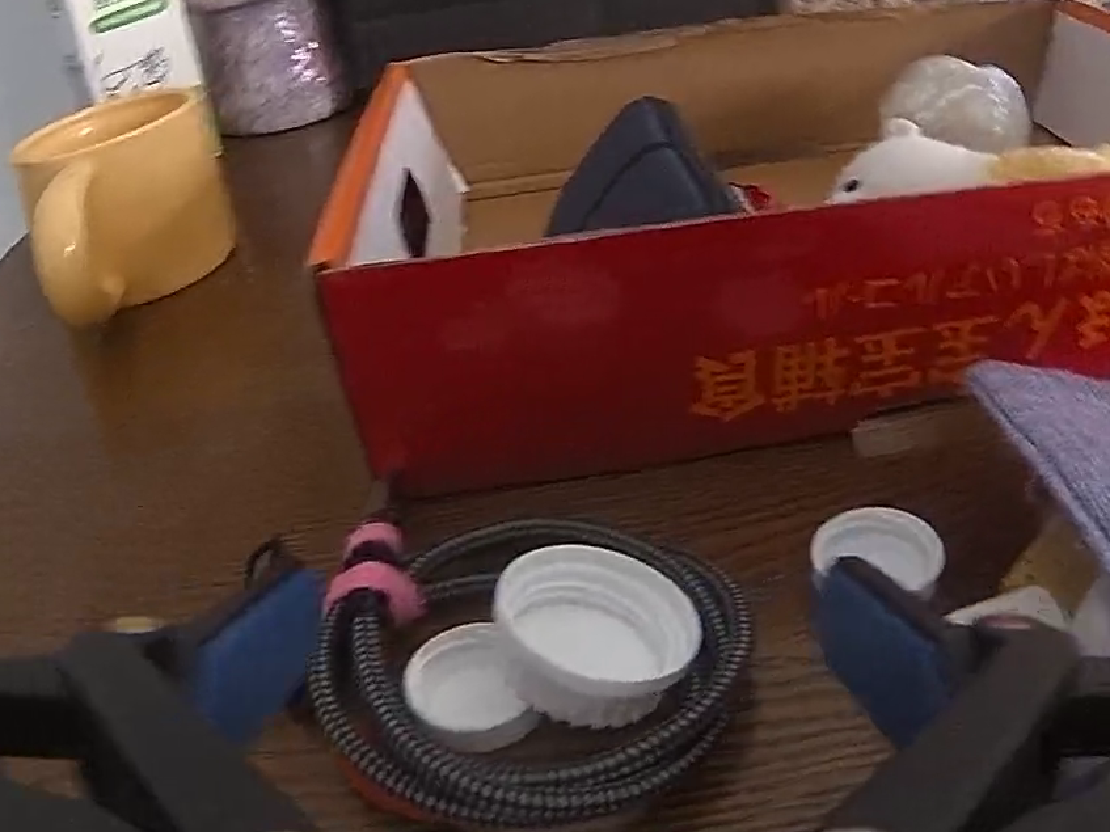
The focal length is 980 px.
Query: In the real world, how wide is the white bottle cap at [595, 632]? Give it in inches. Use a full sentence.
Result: The breadth of the white bottle cap at [595, 632] is about 1.6 inches.
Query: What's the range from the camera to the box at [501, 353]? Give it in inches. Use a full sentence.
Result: The z-distance from the camera to the box at [501, 353] is 9.4 inches.
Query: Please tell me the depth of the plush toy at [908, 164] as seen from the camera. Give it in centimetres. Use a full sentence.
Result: From where the picture was taken, the plush toy at [908, 164] is about 30.7 centimetres away.
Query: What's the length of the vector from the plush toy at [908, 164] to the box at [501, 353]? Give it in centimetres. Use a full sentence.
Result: The vector from the plush toy at [908, 164] to the box at [501, 353] has a length of 15.8 centimetres.
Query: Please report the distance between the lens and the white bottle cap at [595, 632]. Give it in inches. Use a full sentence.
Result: In camera coordinates, the white bottle cap at [595, 632] has a depth of 7.6 inches.
